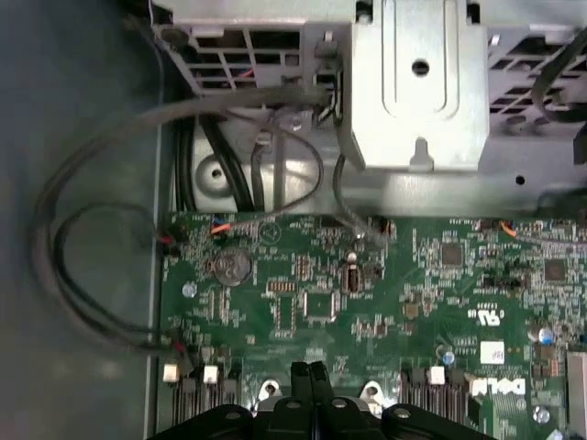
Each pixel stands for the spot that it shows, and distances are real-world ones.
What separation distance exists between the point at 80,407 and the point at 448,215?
0.205 meters

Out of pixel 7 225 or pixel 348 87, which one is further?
pixel 348 87

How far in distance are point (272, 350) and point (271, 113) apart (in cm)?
13.7

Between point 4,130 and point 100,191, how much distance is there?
49mm

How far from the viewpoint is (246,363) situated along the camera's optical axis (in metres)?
0.199

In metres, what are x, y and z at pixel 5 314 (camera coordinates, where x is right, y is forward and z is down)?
(-0.078, 0.097, 0.024)

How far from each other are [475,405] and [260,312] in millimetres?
119

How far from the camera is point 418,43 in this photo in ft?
0.414

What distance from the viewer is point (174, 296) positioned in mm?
202

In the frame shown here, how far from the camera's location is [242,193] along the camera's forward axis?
216 mm

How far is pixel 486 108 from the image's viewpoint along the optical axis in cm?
12.4

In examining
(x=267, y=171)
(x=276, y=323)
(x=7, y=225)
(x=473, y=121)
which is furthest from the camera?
(x=267, y=171)

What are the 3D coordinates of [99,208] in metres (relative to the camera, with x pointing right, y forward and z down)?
(-0.078, 0.144, -0.006)

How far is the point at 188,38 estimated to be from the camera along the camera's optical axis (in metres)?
0.141

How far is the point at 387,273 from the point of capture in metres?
0.202

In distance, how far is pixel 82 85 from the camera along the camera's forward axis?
13.1 cm

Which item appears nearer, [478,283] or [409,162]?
[409,162]
